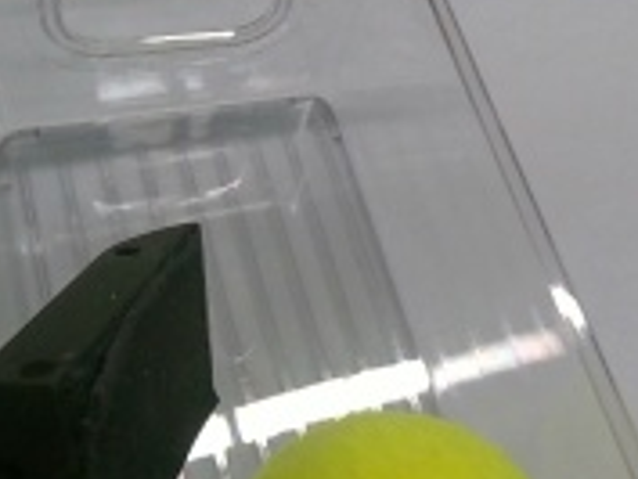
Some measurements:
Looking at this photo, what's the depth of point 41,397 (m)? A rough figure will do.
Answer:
0.07
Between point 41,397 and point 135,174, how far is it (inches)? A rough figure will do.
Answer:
6
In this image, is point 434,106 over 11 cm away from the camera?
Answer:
yes
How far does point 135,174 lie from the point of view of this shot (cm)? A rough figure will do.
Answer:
22
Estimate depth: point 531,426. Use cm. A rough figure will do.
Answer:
21
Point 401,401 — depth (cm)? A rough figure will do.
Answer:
21
